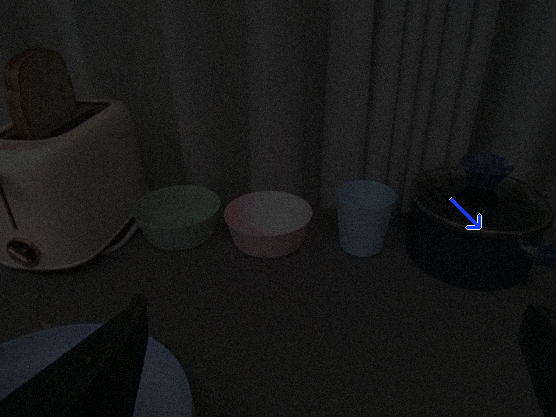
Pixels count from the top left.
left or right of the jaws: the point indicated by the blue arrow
Right, judging by the image.

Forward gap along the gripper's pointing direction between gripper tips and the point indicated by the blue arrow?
Around 34.6 centimeters forward.

